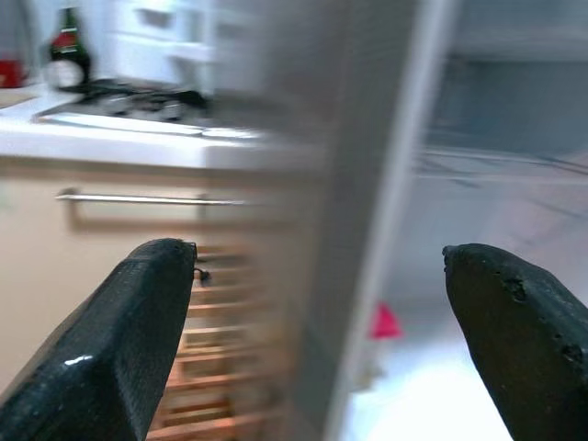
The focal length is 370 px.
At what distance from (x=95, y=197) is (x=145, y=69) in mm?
400

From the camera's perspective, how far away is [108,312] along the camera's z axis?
6.3 centimetres

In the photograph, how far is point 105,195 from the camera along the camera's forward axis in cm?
52.6

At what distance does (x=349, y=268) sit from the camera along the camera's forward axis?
157mm

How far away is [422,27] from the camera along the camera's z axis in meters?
0.118

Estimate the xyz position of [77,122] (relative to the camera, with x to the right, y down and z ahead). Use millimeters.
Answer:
(-306, -133, 523)

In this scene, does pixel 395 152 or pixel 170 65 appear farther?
pixel 170 65

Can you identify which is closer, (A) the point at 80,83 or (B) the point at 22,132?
(B) the point at 22,132

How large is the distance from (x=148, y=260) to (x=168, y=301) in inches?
0.42

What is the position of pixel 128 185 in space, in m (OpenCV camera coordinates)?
(-0.238, -0.045, 0.534)

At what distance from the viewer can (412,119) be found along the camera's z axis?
0.129 meters

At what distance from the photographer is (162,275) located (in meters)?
0.076

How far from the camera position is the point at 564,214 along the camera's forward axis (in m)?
0.433

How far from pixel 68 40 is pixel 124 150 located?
514 millimetres

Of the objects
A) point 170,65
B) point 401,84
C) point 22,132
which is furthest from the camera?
point 170,65

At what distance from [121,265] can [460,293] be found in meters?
0.080

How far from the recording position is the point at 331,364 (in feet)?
0.570

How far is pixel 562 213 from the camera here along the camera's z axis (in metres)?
0.433

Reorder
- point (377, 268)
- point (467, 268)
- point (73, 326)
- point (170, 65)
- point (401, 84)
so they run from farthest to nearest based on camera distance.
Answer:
1. point (170, 65)
2. point (377, 268)
3. point (401, 84)
4. point (467, 268)
5. point (73, 326)

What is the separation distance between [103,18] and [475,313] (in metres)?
1.077

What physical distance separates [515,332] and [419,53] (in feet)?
0.297

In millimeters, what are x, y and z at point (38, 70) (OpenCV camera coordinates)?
(-628, -360, 907)

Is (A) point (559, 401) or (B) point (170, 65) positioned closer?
(A) point (559, 401)
